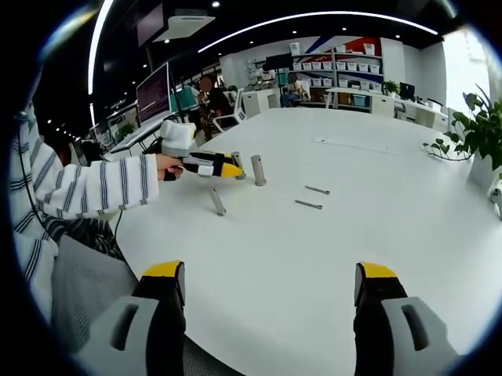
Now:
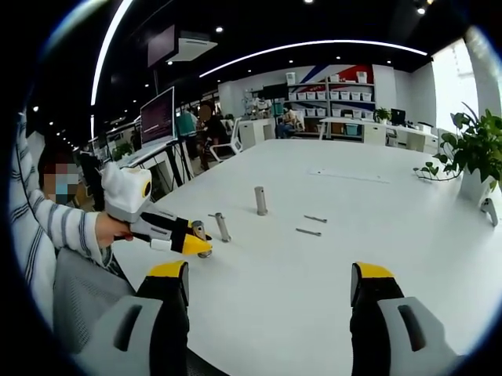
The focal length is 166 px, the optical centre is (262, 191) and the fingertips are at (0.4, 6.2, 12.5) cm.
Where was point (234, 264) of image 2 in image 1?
[230, 238]
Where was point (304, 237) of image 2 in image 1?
[304, 210]
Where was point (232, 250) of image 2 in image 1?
[227, 223]
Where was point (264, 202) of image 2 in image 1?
[262, 171]
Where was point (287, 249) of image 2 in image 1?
[284, 223]
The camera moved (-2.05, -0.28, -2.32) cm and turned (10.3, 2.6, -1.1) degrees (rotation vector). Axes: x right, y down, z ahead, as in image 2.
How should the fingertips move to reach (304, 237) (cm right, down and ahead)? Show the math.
Match in image 1: (304, 210)
Lens distortion: small
Corrected for the turn = (304, 210) rotated by (-10.3, -2.6, 1.1) degrees = (297, 242)
Disparity in x = 297 - 304 = -7 px, too small to triangulate
Depth: about 29.5 cm
Right of the camera: about 7.7 cm
Down from the camera: about 8.7 cm
Offset = (right, down, depth) - fingertips = (7.7, 8.7, 29.5) - (0.4, 6.2, 12.5) = (7.3, 2.5, 17.0) cm
Would the fingertips close on that exact spot? no
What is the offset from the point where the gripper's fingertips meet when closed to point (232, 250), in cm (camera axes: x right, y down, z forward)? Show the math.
Match in image 1: (227, 223)
Lens distortion: small
Corrected for the turn = (227, 223) rotated by (-10.3, -2.6, 1.1) degrees = (216, 255)
Disparity in x = 216 - 232 = -16 px
Pixels from centre = 216 - 262 = -46 px
Depth = (focal length * move right - pixels from centre * move ahead) / disparity = (166 * (-2.05) - (-46) * (-2.32)) / (-16) = (-340.3 - 106.72) / (-16) = -447.02 / (-16) = 27.9 cm
Right of the camera: about -5.4 cm
Down from the camera: about 10.5 cm
Offset = (right, down, depth) - fingertips = (-5.4, 10.5, 27.9) - (0.4, 6.2, 12.5) = (-5.8, 4.3, 15.4) cm
Would the fingertips close on that exact spot? no
